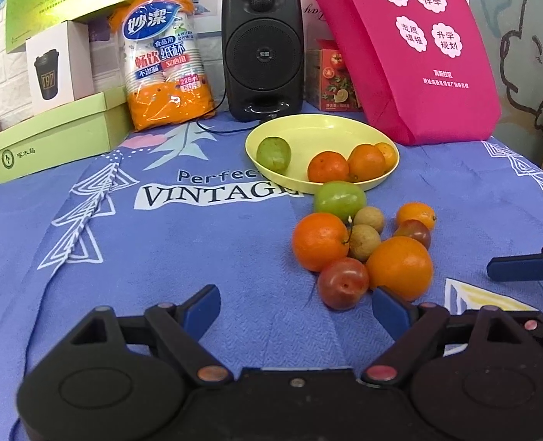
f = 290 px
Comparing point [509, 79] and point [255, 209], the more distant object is point [509, 79].
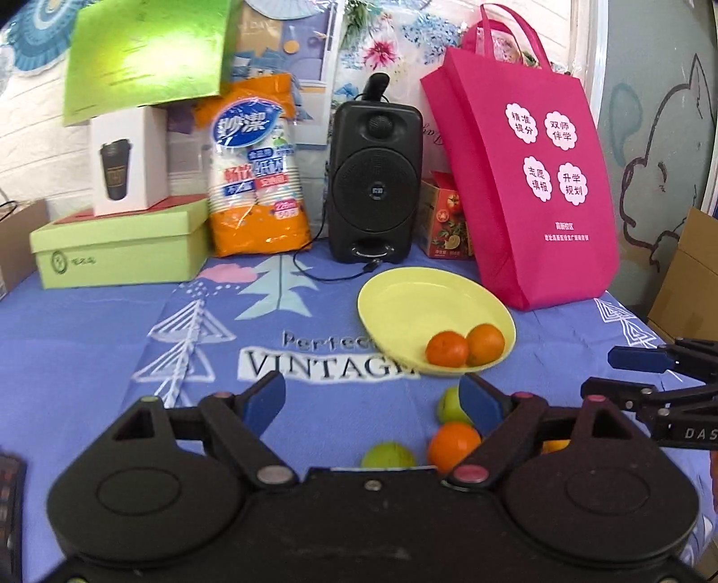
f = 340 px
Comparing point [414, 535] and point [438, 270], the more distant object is point [438, 270].
